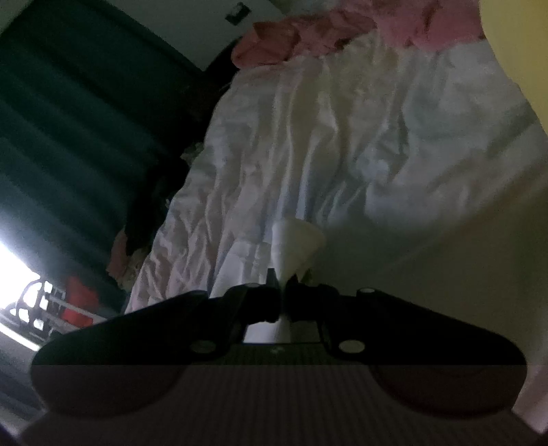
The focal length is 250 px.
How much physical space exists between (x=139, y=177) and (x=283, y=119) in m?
1.22

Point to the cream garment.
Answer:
[296, 244]

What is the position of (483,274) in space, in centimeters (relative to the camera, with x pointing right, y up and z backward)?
(15.4, -4.3, -14.7)

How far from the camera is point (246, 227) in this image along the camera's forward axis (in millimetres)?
374

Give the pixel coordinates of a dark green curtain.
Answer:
(68,137)

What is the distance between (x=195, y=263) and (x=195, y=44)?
145.9cm

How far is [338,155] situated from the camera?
32.2 centimetres

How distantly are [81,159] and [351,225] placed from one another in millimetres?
1569

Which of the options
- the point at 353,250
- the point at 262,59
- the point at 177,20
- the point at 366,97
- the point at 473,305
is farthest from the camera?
the point at 177,20

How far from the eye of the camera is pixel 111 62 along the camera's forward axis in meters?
1.11

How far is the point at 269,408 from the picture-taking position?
0.127ft

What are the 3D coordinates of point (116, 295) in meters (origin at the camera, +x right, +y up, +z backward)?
(-0.997, -0.462, -1.256)

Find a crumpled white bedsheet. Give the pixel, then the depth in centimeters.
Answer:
[308, 144], 36.8 centimeters

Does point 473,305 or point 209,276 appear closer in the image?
point 473,305

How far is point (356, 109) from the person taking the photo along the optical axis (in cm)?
33.7

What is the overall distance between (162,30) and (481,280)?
6.054 feet

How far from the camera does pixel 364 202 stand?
263mm

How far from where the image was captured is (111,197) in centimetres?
126.1

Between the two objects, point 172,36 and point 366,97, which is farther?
point 172,36

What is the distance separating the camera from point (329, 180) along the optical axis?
31.3cm
